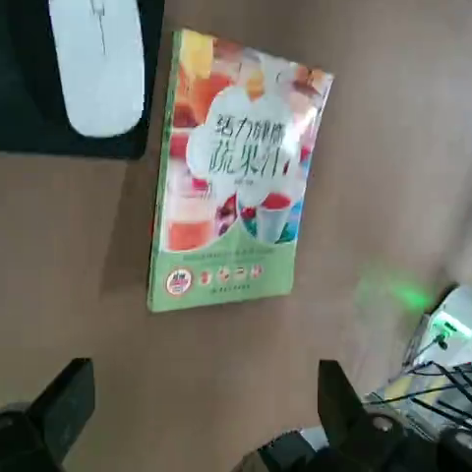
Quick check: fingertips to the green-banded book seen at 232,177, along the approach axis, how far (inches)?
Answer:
8.7
